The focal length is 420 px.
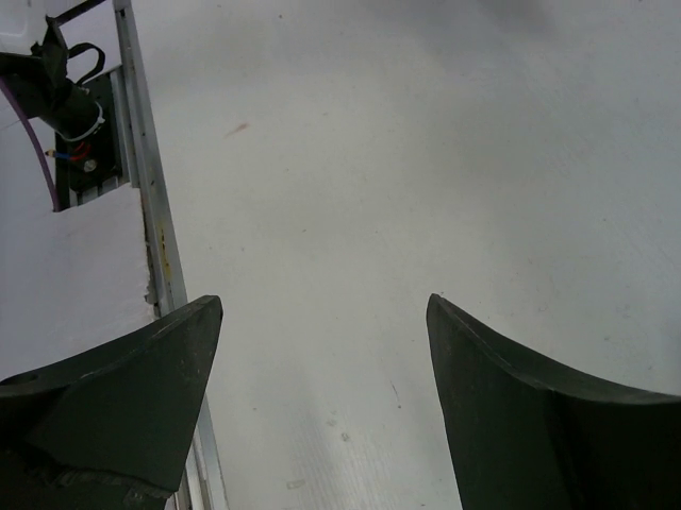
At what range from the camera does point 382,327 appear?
1.140ft

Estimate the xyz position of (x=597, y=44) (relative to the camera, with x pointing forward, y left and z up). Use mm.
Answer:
(401, -250, 211)

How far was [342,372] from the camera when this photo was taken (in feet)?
1.12

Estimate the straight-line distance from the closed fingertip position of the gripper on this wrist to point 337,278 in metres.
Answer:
0.23

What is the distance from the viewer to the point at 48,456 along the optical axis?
64 millimetres

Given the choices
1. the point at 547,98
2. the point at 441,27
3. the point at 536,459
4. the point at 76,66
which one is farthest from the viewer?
the point at 76,66

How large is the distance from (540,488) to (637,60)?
455 mm

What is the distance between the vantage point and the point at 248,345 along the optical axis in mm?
375

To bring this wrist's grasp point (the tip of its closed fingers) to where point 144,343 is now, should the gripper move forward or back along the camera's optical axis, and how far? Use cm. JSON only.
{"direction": "back", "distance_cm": 5.1}

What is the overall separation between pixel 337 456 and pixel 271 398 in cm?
7.2

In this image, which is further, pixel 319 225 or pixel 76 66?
pixel 76 66

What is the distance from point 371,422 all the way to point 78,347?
0.31m

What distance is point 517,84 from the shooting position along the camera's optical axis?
0.41 meters

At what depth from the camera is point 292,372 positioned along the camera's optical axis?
0.35 meters

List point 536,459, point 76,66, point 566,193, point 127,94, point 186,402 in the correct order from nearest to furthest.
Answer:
point 536,459 → point 186,402 → point 566,193 → point 127,94 → point 76,66

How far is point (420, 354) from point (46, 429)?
293mm

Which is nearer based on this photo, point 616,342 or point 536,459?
point 536,459

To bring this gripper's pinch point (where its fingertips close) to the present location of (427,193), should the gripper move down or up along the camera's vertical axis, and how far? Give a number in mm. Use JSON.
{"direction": "up", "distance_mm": 79}

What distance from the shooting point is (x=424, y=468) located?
29.8cm

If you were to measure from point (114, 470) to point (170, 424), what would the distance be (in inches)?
1.05

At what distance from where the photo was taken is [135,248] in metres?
0.46

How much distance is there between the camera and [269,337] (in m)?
0.37

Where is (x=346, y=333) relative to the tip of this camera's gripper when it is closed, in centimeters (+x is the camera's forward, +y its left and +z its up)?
(20.5, -1.1, -4.5)

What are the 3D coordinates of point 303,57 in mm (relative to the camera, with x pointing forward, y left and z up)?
(510, 46, 250)

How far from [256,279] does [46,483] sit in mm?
336

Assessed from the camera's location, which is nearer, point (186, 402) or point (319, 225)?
point (186, 402)

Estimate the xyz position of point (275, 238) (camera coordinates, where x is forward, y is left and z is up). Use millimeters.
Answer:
(413, 65, 22)
